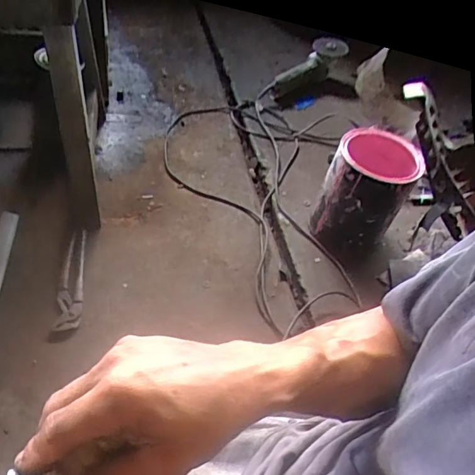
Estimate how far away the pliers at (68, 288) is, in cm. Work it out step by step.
Opposite edges: (81, 229), (64, 333)
Actual size across the view: about 19.8 cm
Size in the image = sqrt((81 - 64)^2 + (333 - 229)^2) = 105 px
Focal length: about 490 px
Depth = focal length * actual size / size in the image = 490 * 19.8 / 105 = 92.4 cm
